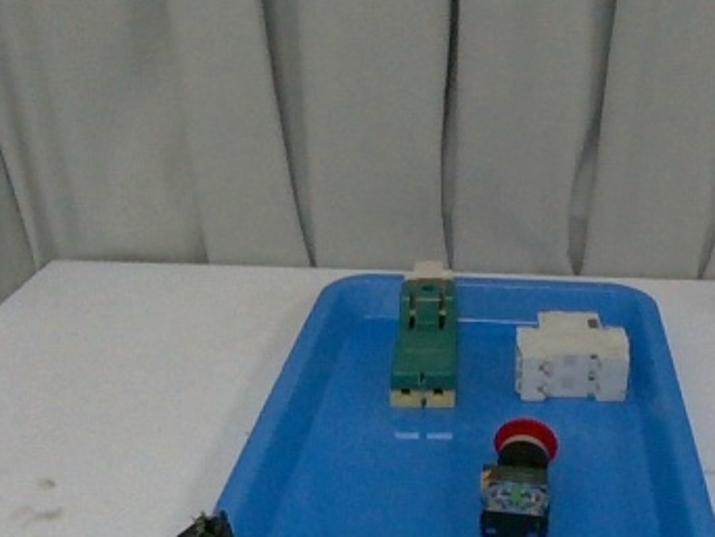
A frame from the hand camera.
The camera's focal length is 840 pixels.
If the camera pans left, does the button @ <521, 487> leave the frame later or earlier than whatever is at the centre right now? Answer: earlier
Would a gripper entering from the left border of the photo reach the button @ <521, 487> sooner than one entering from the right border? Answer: no
